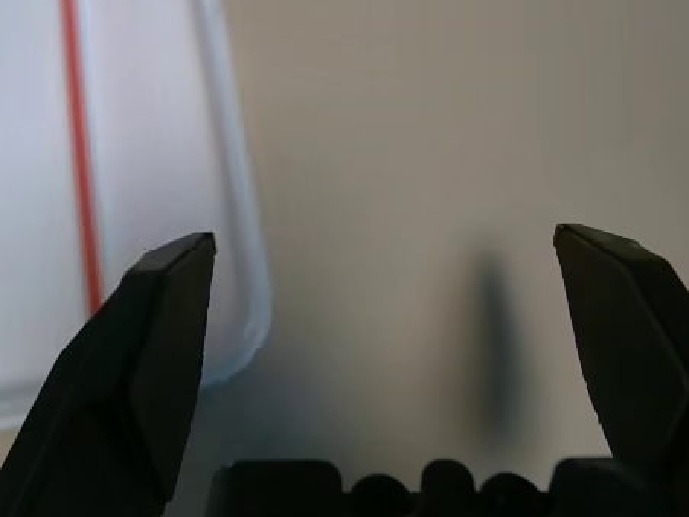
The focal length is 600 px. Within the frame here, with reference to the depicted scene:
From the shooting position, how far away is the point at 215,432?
5.25 inches

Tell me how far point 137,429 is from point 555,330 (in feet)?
0.337

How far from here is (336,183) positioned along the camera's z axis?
150 millimetres

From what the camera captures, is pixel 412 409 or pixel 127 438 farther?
pixel 412 409

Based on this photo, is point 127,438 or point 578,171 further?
point 578,171

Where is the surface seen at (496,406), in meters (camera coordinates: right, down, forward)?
(0.035, 0.034, 0.140)

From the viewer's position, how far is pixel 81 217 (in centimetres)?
14.3

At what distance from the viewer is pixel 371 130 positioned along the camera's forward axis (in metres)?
0.155

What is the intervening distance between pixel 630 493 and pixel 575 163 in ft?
0.373

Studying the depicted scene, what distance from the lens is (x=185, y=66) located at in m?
0.155

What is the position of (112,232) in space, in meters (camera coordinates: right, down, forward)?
(-0.055, -0.006, 0.142)

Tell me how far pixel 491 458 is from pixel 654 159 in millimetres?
93

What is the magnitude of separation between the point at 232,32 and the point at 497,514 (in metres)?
0.138

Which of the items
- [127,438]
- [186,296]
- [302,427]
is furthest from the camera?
[302,427]

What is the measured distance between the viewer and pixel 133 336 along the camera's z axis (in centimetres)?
8.6

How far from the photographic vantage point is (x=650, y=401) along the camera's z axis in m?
0.087

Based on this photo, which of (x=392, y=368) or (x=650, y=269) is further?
(x=392, y=368)

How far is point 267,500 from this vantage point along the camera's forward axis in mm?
65

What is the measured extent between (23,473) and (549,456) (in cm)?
11.0

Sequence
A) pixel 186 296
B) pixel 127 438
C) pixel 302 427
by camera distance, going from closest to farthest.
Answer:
1. pixel 127 438
2. pixel 186 296
3. pixel 302 427

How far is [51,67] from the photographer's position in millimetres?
153

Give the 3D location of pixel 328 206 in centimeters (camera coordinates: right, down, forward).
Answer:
(-0.4, -1.3, 14.8)

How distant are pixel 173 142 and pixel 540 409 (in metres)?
0.109
